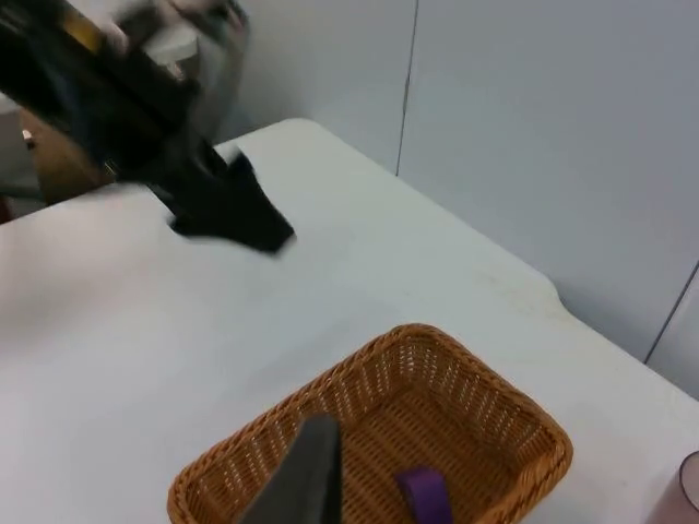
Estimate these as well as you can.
<question>distance camera pixel x=259, y=274
(Unit: millimetres) A rough figure will do. Spell it out.</question>
<answer>seven hundred eighty-nine millimetres</answer>
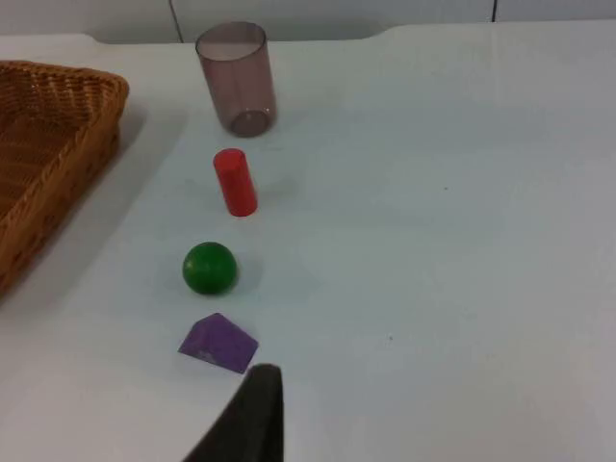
<question>distance camera pixel x=239, y=356
(Unit: millimetres) A rough figure will do. Spell it out.</question>
<answer>four hundred forty-four millimetres</answer>
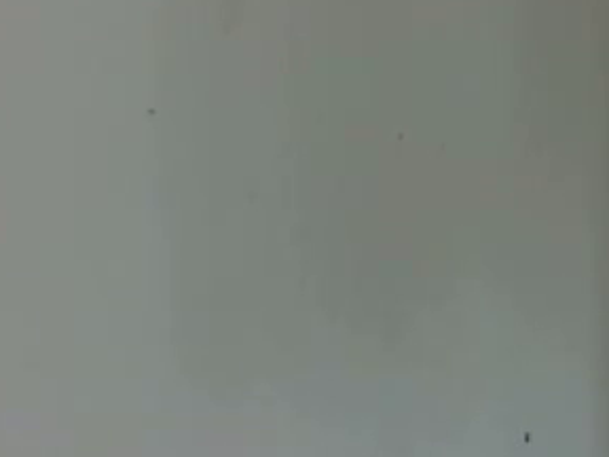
<question>distance camera pixel x=546, y=199
(Unit: millimetres) A rough figure will do. Spell it out.</question>
<answer>two hundred sixty-seven millimetres</answer>
